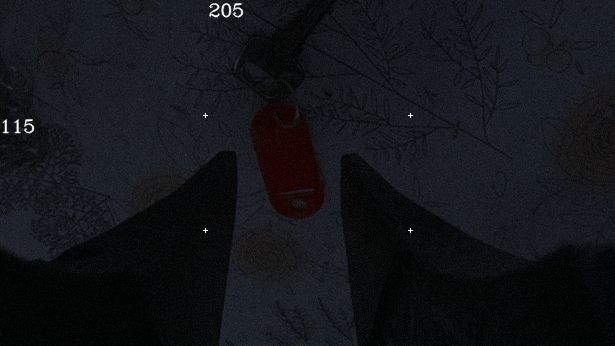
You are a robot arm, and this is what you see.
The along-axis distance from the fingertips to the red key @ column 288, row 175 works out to 1.8cm.
